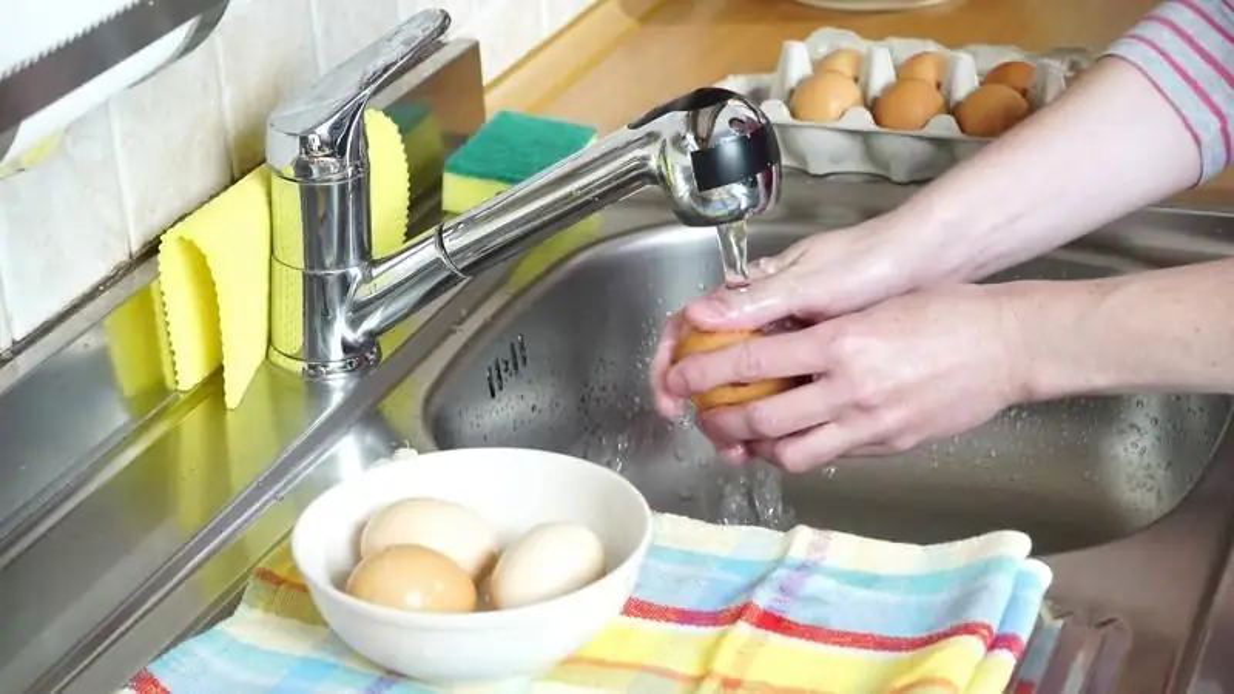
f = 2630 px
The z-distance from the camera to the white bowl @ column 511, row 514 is 1.20 m.
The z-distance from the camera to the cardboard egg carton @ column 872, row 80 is 1.68 m.
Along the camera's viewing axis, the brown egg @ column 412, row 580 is 1.11 m out.
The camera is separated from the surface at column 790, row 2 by 2.02 m.
